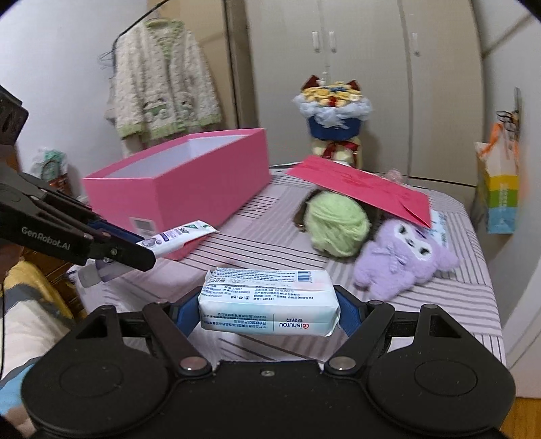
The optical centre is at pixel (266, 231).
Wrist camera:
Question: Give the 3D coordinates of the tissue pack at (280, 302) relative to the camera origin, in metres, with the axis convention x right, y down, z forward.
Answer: (0.007, 0.034, 0.121)

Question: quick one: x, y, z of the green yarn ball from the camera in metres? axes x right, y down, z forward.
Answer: (0.070, -0.010, 0.246)

